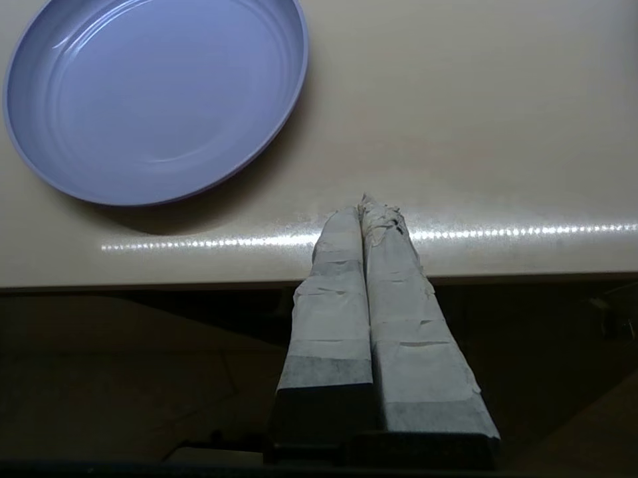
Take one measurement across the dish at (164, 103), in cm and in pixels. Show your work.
Real size ≈ 18.4 cm
Edge pixels: (2, 103), (296, 103)
Size in the image = 296 - 2 = 294 px
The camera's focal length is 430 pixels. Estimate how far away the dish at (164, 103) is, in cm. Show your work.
Depth = focal length · real size / size in the image = 430 · 18.4 / 294 = 26.9 cm
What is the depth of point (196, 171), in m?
0.262
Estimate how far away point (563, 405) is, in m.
0.487
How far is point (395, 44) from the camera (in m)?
0.284
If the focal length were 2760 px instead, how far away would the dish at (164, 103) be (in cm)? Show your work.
Depth = focal length · real size / size in the image = 2760 · 18.4 / 294 = 172.7 cm
